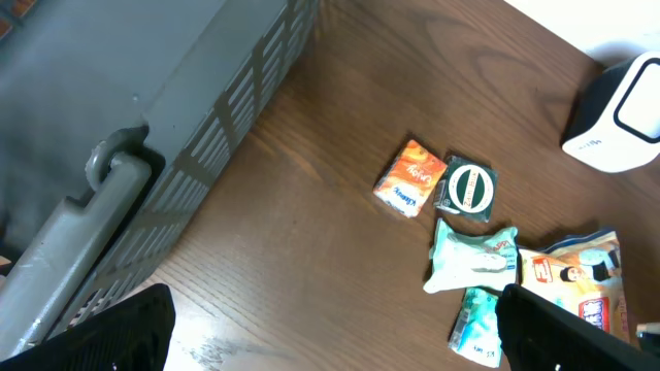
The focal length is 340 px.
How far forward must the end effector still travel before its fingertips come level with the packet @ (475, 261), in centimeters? 22.3 centimeters
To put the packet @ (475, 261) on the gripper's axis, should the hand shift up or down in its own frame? Down
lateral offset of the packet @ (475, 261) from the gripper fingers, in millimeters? Right 157 millimeters
